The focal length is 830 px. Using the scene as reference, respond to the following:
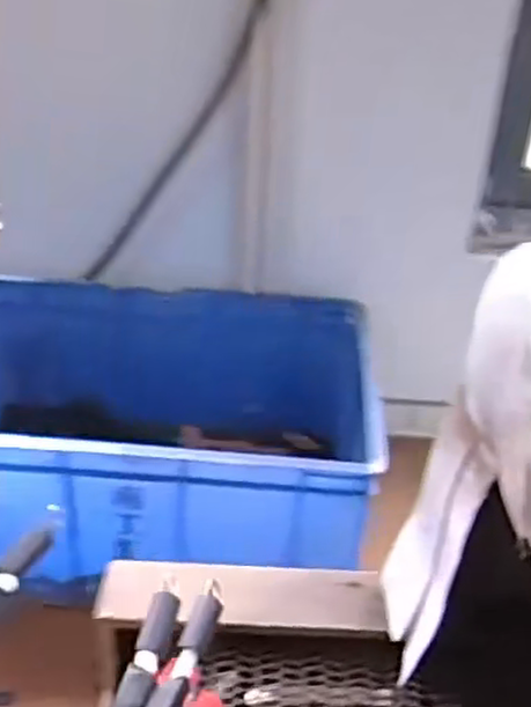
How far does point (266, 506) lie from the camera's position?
0.876 m

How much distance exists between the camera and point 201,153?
43.18 inches

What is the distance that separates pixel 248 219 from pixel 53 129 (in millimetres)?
265

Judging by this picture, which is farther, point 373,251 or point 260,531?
point 373,251

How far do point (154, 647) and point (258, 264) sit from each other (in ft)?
2.734

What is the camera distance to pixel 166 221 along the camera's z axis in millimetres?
1149

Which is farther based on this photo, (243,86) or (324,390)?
(324,390)

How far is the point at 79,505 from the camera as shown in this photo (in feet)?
2.851

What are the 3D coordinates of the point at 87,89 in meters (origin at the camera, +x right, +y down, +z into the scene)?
(-0.214, -0.311, 1.072)

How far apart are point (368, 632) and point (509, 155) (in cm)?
73.7

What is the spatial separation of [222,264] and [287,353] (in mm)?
156

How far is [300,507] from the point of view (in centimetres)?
86.6

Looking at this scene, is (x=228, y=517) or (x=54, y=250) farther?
(x=54, y=250)

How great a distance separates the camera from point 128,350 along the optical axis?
123.8 cm

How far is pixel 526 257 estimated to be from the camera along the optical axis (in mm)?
492

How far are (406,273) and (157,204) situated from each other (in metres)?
0.378

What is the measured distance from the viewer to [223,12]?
39.94 inches

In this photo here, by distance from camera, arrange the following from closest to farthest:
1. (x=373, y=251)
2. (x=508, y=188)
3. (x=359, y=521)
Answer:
(x=359, y=521) → (x=508, y=188) → (x=373, y=251)

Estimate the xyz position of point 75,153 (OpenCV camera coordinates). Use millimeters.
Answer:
(-240, -247, 1113)

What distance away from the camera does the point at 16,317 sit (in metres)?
1.188

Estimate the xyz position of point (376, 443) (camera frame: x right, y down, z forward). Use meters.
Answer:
(0.116, 0.095, 0.860)

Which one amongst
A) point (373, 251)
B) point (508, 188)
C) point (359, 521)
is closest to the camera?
point (359, 521)

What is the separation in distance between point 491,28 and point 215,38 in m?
0.351
